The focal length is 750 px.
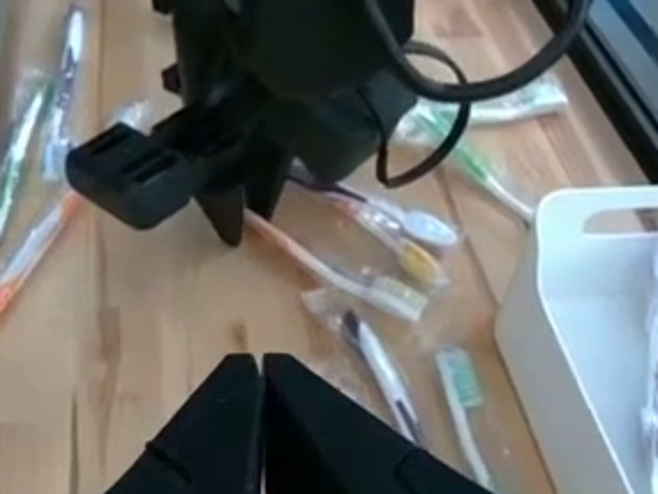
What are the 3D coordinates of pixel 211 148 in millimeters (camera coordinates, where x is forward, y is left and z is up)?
(343, 55, 45)

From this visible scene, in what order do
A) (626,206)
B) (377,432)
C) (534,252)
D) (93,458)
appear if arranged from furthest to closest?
(626,206)
(534,252)
(93,458)
(377,432)

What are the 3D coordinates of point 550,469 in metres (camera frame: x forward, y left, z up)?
(0.359, -0.098, -0.101)

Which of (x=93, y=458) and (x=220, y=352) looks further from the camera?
(x=220, y=352)

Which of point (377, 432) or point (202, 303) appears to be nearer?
point (377, 432)

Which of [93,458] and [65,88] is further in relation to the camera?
[65,88]

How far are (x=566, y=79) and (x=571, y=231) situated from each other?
9.21 inches

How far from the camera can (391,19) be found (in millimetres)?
259

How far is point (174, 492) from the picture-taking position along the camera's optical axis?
64 millimetres

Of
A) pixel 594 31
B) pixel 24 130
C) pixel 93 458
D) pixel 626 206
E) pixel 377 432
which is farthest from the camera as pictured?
pixel 594 31

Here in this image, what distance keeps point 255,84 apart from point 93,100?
0.657ft

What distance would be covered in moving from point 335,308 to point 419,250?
0.194 ft

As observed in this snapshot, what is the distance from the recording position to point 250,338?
382 millimetres

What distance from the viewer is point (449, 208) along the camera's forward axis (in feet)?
1.540

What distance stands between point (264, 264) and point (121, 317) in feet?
0.278

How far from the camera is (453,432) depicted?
0.366 m

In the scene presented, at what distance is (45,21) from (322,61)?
0.354 metres

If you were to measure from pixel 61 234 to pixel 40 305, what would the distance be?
1.98 inches

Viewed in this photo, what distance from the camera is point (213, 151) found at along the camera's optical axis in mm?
343

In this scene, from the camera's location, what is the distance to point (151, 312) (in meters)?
0.380

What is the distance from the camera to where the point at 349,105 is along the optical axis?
12.68 inches

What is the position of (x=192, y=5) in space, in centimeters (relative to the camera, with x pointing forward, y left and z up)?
(31.5, 5.8, 10.2)

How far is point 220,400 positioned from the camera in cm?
8.7
